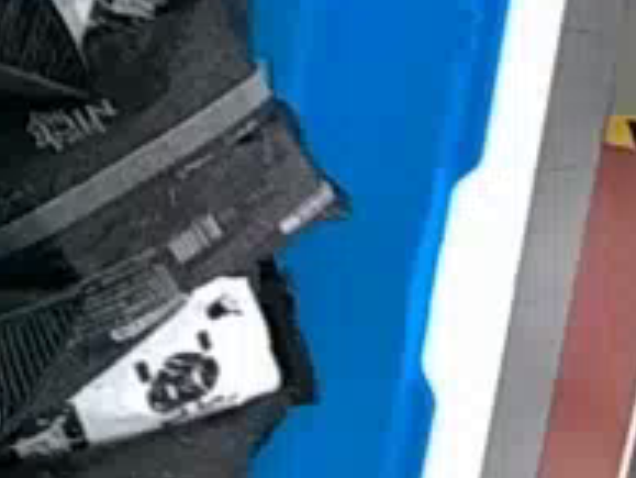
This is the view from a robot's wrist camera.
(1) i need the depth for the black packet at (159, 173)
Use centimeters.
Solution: 19.2
